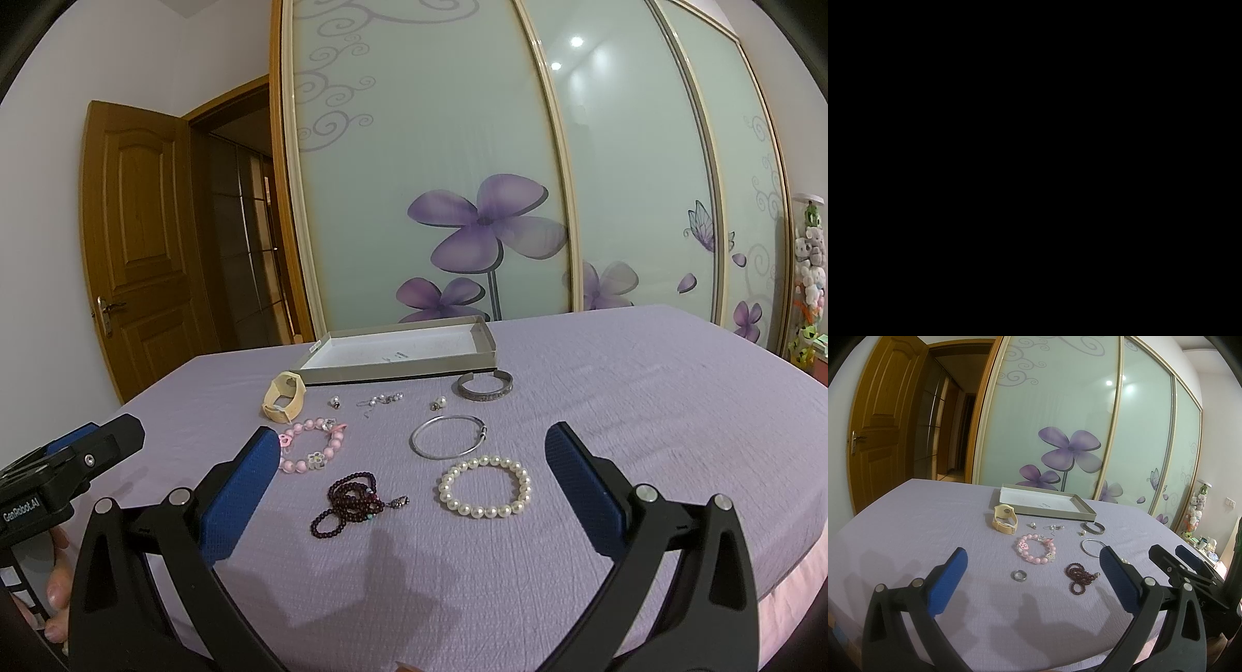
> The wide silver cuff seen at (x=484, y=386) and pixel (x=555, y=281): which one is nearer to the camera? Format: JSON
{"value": "wide silver cuff seen at (x=484, y=386)"}
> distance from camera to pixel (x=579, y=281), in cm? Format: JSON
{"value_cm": 89.6}
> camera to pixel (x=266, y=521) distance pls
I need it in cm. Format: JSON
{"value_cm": 20.2}
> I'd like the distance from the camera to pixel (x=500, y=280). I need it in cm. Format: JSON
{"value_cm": 92.7}
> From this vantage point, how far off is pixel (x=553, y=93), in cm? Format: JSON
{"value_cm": 71.3}
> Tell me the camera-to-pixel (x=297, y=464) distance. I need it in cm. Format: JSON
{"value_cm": 26.1}
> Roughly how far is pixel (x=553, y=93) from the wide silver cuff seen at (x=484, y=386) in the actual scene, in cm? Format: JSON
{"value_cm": 95.4}
